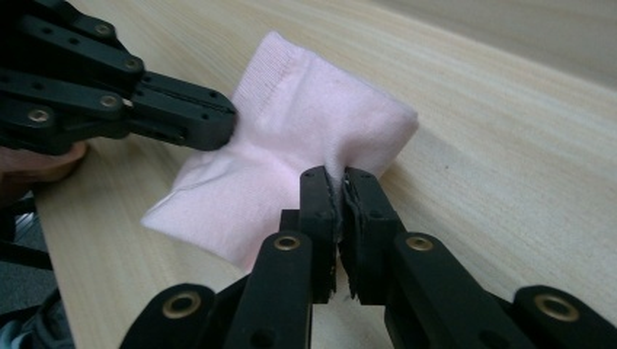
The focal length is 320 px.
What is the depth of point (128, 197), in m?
0.170
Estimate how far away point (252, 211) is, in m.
0.096
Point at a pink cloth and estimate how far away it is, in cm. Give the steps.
Position in the image: (317, 119)
Opposite edges: (223, 257), (348, 72)
Span in the image = √((348 - 223)² + (257 - 72)²) = 223 px
Real span ≈ 6.5 cm
Depth = focal length · real span / span in the image = 320 · 6.5 / 223 = 9.3 cm
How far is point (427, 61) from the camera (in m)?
0.146
